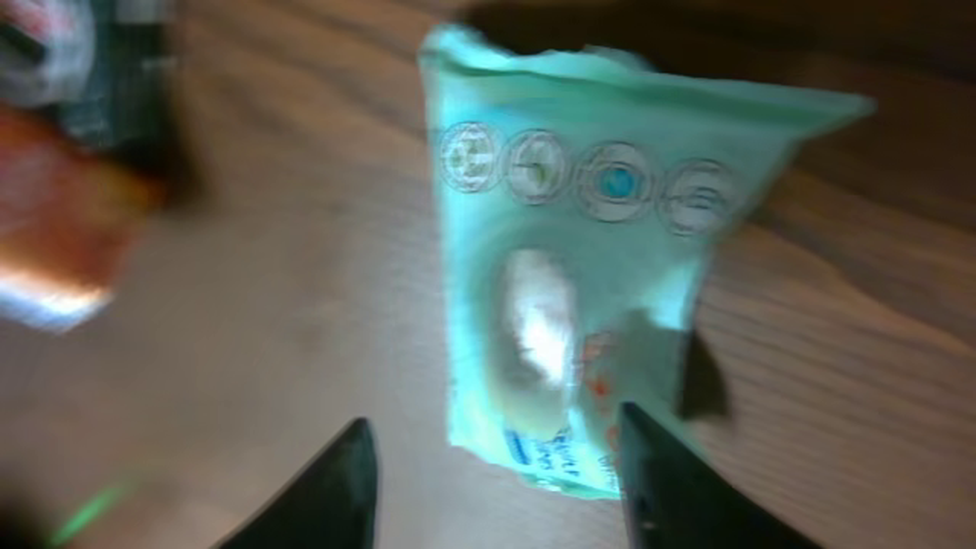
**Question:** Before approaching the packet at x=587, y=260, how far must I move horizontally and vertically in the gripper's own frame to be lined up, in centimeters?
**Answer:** Right 2.1 centimeters, up 3.2 centimeters.

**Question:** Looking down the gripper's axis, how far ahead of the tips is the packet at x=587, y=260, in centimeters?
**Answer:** Roughly 2.0 centimeters.

